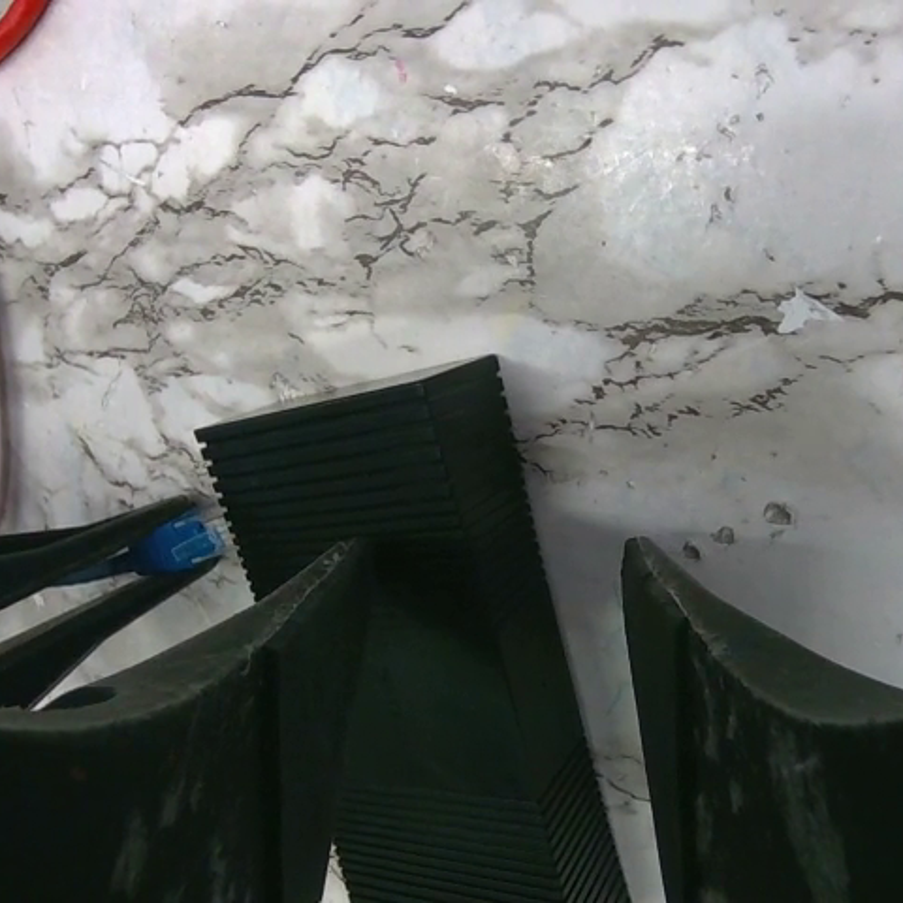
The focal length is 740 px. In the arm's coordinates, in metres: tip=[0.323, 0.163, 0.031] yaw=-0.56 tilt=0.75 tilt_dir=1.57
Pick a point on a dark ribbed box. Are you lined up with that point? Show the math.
Dark ribbed box: pixel (473, 804)
Spot straight below the gripper: (501, 553)
Error right in the picture ≈ -0.003 m
Error up in the picture ≈ -0.055 m
Picture right, in the arm's axes = (cos(yaw), sin(yaw)) = (cos(-0.56), sin(-0.56)) = (0.847, -0.531)
Picture up, in the arm's axes = (-sin(yaw), cos(yaw)) = (0.531, 0.847)
Move = error right * picture right + error up * picture up = -0.003 * (0.847, -0.531) + (-0.055) * (0.531, 0.847) = (-0.032, -0.045) m
New position = tip + move = (0.323, 0.163) + (-0.032, -0.045) = (0.291, 0.118) m
Length of the move = sqrt((-0.032)^2 + (-0.045)^2) = 0.055 m
Lined up (within 0.02 m)? 0.055 >= 0.02, so no
